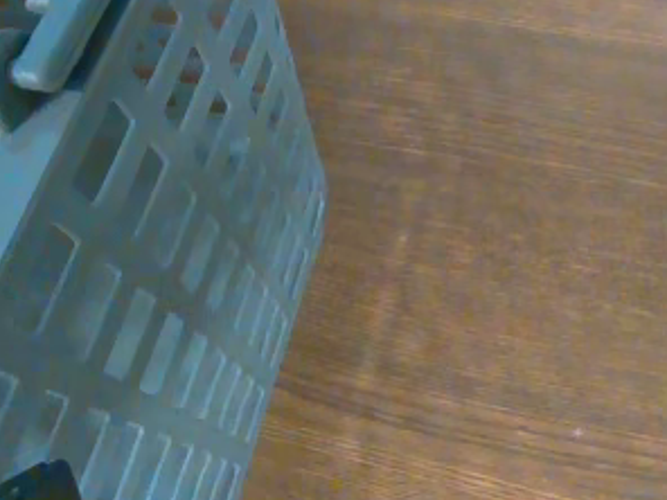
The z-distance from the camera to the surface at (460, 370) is 39.2 cm.
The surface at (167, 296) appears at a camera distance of 25.5 cm.
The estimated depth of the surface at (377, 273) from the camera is 42.9 cm.
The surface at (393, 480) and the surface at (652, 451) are 13.3 cm apart.
